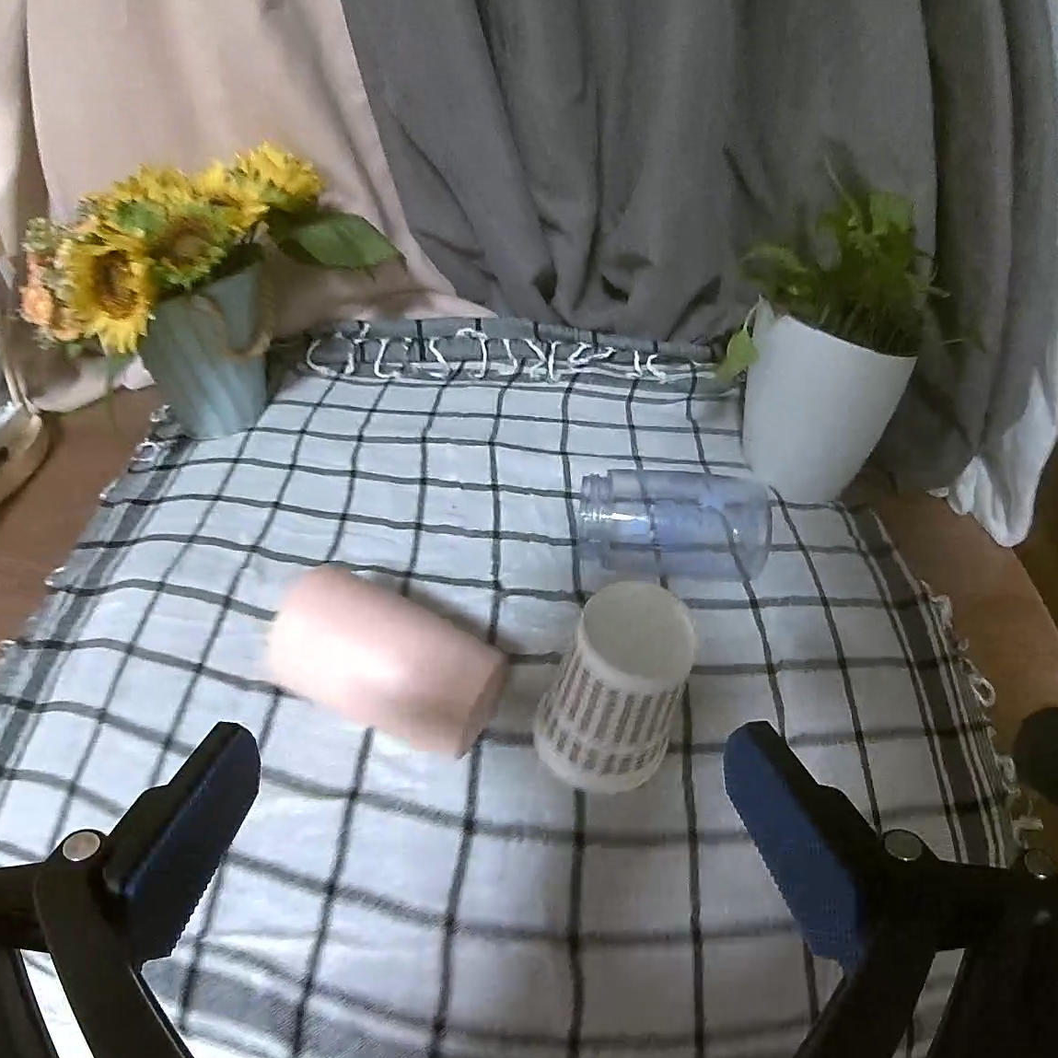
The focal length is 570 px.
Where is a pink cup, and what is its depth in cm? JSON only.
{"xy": [384, 668], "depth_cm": 25.4}
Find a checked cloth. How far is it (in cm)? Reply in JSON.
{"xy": [406, 862], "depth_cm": 23.9}
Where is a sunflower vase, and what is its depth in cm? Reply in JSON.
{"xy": [203, 374], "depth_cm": 43.9}
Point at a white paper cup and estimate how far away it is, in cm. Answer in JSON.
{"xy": [617, 687], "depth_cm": 21.4}
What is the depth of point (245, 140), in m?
0.40
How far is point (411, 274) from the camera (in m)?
0.55
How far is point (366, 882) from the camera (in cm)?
23.2
